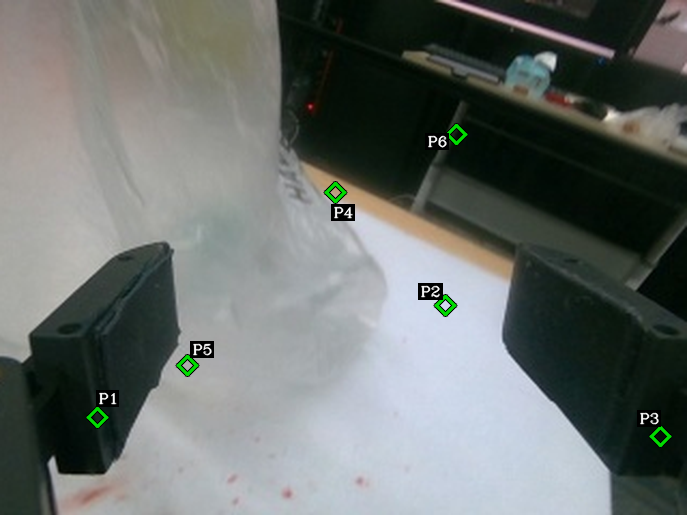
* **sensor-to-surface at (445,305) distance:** 39.9 cm
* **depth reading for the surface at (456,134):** 165.7 cm
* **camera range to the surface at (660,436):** 7.4 cm
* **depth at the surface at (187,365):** 26.1 cm
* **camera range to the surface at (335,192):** 55.7 cm
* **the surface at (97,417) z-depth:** 6.6 cm
